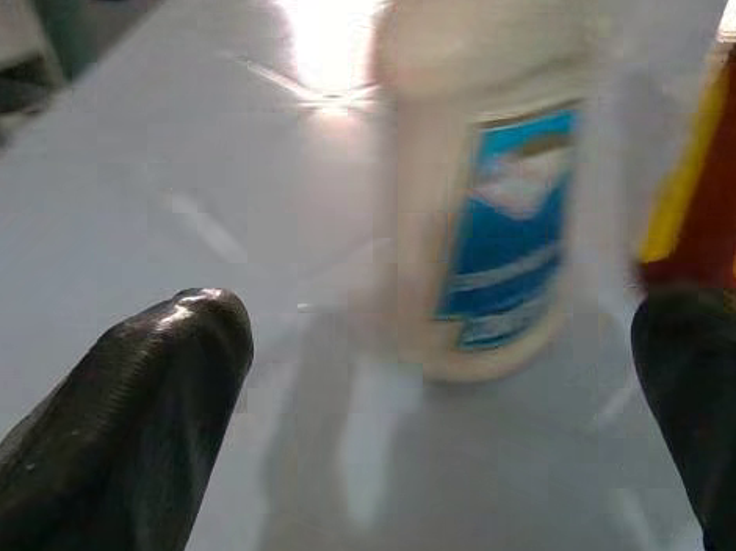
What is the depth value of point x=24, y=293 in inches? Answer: 9.7 in.
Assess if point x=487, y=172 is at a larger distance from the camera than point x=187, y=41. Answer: No.
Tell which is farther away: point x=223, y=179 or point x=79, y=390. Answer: Point x=223, y=179.
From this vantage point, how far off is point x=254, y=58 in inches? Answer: 17.3 in.
